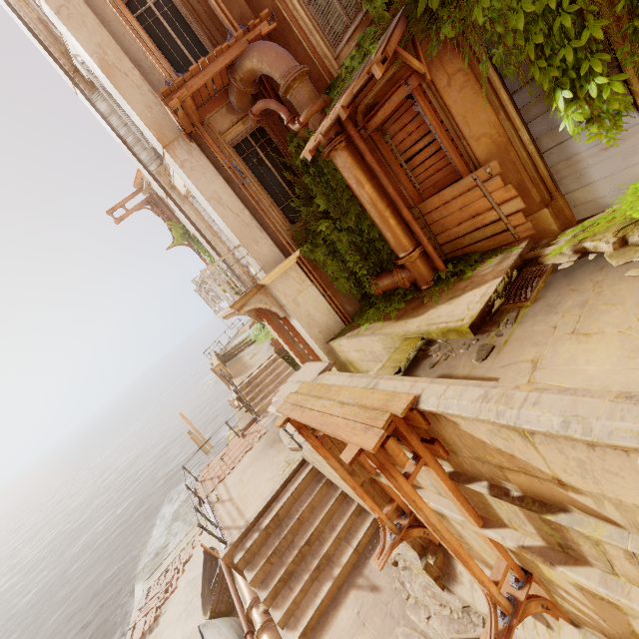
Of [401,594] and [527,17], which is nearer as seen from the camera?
[527,17]

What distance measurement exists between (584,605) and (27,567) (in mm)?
71238

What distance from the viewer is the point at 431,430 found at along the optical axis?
293 cm

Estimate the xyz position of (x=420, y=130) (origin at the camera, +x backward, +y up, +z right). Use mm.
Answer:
(-6297, 3729, 1997)

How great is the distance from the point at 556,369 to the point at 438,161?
188 inches

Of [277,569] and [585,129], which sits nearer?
[585,129]

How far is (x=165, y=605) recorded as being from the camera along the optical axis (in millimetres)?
16703

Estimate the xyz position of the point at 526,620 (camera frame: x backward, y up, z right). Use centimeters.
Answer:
(-410, -386, 266)

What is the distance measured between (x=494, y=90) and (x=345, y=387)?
547 centimetres

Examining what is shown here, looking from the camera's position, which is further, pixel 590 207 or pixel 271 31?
pixel 271 31

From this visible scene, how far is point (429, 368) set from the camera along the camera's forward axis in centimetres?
503

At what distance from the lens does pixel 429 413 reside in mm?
2740

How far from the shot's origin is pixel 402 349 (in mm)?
5883

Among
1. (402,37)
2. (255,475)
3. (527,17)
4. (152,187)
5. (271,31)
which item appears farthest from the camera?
(152,187)

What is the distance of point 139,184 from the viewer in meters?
22.0

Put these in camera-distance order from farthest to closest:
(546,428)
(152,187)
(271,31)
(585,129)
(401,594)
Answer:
(152,187)
(271,31)
(401,594)
(585,129)
(546,428)

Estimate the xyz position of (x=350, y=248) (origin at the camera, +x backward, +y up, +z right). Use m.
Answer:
(-8.21, 1.83, 0.81)

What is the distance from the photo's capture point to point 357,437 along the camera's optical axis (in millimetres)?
2811

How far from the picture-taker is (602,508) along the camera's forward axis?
203 cm

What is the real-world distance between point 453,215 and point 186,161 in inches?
252

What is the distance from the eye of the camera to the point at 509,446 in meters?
2.27

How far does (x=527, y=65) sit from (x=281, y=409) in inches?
234

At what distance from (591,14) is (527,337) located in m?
4.03
